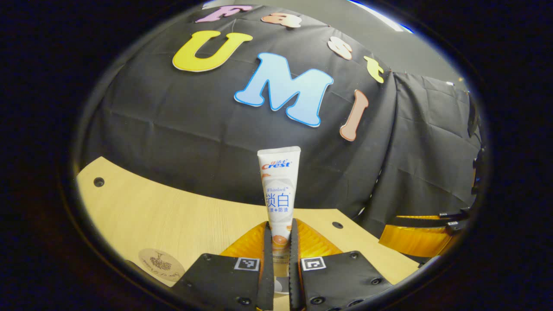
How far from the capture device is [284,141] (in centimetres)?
65.1

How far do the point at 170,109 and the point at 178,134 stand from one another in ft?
0.45

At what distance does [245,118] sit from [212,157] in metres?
0.24

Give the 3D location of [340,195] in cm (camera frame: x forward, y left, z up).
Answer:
(82.6, -41.1, -27.6)

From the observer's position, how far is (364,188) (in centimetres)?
90.1

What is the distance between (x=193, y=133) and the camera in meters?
0.49

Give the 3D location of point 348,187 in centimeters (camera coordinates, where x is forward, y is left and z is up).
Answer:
(83.0, -47.2, -22.1)

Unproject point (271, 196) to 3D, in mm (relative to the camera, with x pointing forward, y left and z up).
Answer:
(109, 6, -36)

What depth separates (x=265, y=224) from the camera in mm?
123

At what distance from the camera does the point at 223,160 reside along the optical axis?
22.40 inches

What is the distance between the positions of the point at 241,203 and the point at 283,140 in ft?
1.22

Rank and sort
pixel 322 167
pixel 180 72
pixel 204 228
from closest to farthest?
pixel 204 228
pixel 180 72
pixel 322 167

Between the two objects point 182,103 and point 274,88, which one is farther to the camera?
point 274,88

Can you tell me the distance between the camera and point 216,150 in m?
0.55

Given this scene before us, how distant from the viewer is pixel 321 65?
57.9 centimetres

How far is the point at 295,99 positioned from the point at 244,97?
24.2 centimetres

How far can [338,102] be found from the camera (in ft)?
2.14

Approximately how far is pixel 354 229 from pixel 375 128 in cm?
75.1

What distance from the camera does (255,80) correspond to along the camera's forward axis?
0.53m

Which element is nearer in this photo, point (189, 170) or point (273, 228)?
point (273, 228)

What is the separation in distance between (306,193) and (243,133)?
48.7 cm

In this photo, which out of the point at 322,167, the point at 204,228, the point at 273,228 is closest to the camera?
the point at 273,228
